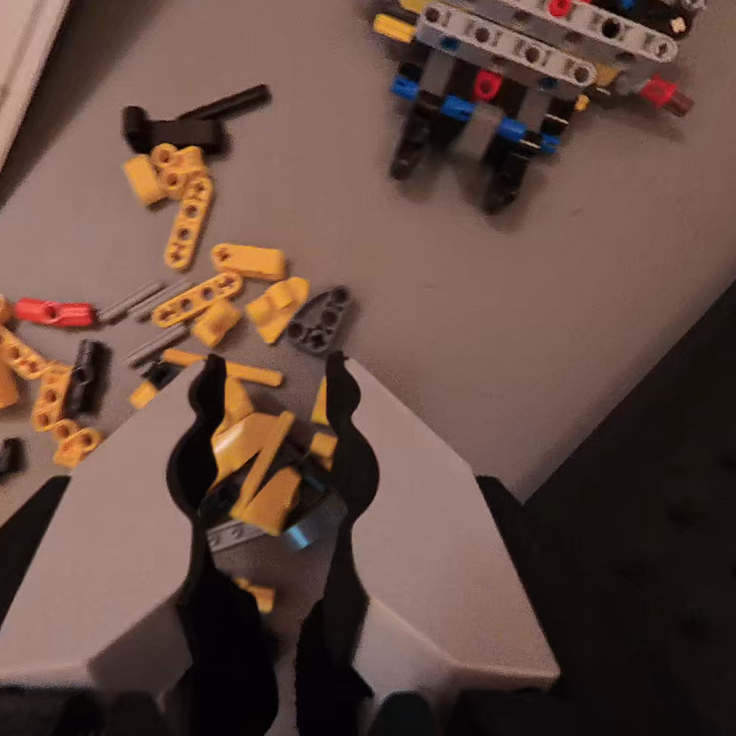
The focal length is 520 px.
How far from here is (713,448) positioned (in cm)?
16.7

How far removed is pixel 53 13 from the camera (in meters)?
0.157

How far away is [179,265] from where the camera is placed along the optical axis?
16.8 centimetres

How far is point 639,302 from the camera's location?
192 mm

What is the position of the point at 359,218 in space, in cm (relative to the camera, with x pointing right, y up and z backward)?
(-0.6, 4.9, -18.3)

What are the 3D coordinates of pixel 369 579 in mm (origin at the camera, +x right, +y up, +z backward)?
(0, -31, -73)

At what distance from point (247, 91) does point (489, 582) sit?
0.553 ft

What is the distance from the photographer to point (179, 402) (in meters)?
0.109

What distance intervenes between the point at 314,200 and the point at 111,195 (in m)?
0.069

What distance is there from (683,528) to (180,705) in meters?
0.162

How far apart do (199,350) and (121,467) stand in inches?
3.35

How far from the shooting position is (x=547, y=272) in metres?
0.189

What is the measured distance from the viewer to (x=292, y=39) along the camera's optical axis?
7.34 inches

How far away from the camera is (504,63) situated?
178 mm

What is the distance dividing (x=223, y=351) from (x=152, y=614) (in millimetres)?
117

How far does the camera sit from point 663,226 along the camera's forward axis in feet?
0.644

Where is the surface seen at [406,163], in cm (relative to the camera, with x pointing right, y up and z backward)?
(0.9, 6.1, -17.1)
